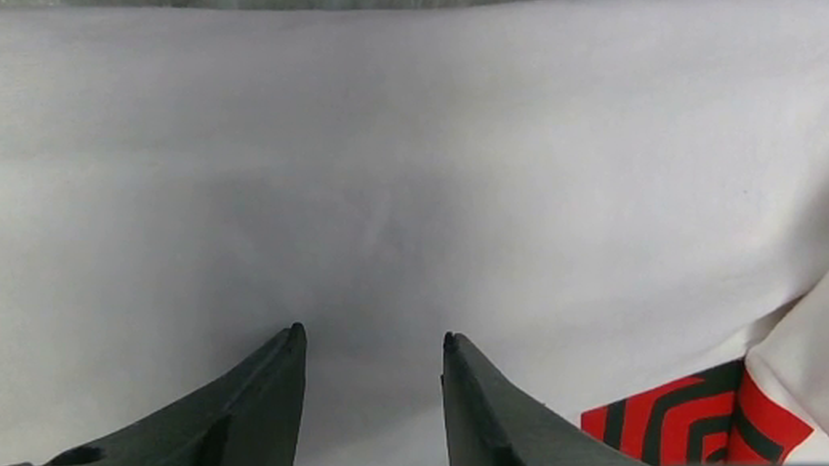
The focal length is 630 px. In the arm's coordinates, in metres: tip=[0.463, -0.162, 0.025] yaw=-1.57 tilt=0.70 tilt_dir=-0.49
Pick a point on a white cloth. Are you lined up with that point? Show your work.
White cloth: pixel (592, 186)
Where the gripper would land if it went straight down: (361, 333)
Error right in the picture ≈ 0.064 m
Error up in the picture ≈ 0.034 m
Picture right, in the arm's axes = (cos(yaw), sin(yaw)) = (cos(-1.57), sin(-1.57)) = (0.001, -1.000)
Picture up, in the arm's axes = (-sin(yaw), cos(yaw)) = (1.000, 0.001)
Move = error right × picture right + error up × picture up = 0.064 × (0.001, -1.000) + 0.034 × (1.000, 0.001) = (0.034, -0.064) m
Target = tip + move = (0.463, -0.162) + (0.034, -0.064) = (0.497, -0.226) m
Length of the move = √(0.034² + (-0.064)²) = 0.072 m
Lined up (within 0.02 m)? 0.072 ≥ 0.02, so no
